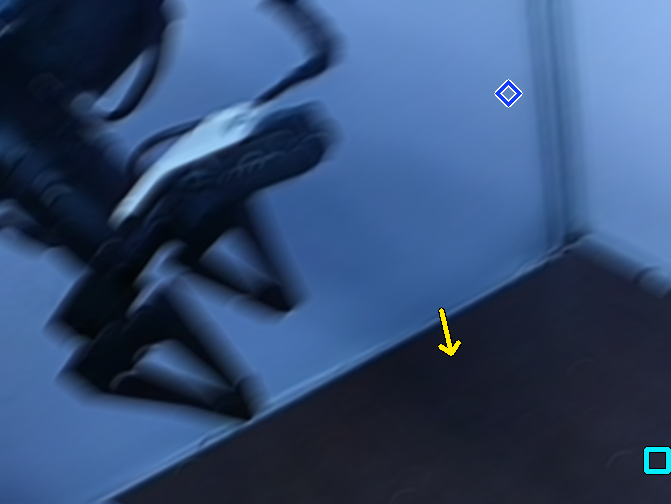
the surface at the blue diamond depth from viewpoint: 0.68 m.
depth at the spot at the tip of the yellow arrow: 0.63 m.
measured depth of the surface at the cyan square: 0.46 m.
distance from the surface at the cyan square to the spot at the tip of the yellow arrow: 0.22 m.
